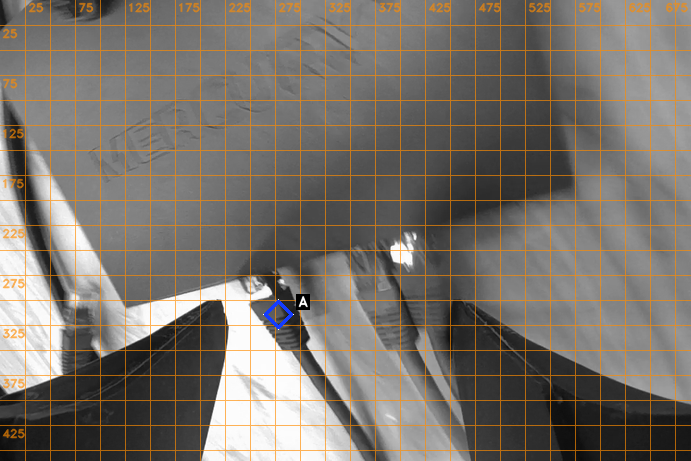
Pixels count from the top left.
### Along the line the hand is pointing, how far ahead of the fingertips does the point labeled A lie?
The point labeled A: 0.5 centimetres.

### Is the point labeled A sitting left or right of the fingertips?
Left, I think.

